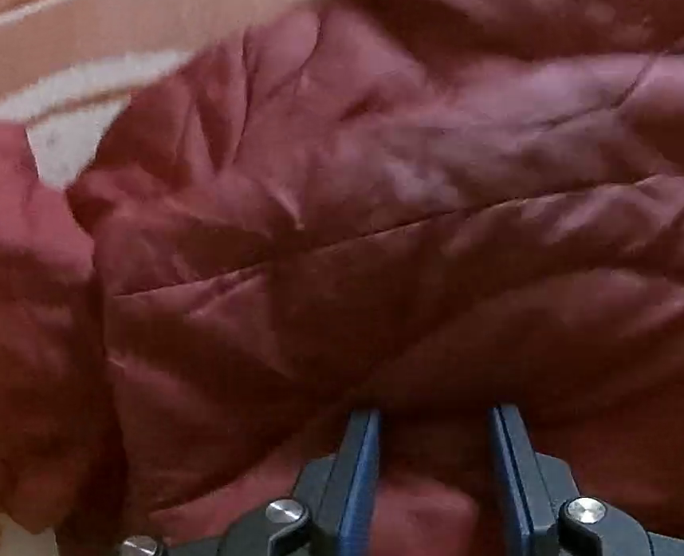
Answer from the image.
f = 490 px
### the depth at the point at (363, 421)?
10.5 cm.

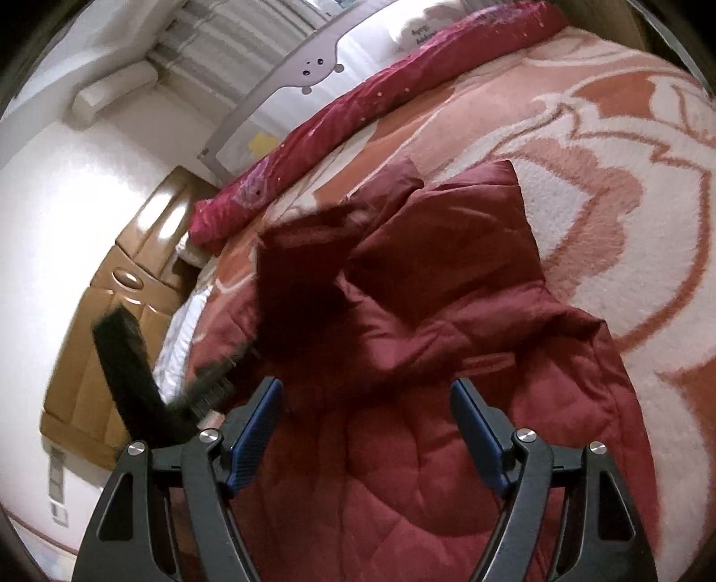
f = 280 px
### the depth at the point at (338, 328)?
25.8 cm.

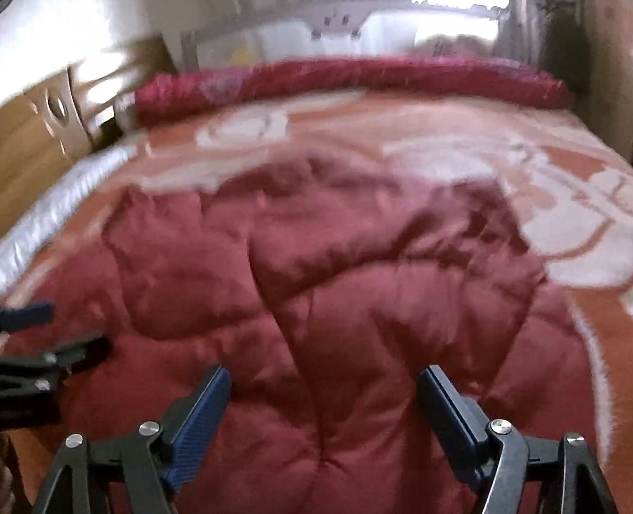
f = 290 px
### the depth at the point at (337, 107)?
71.4 cm.

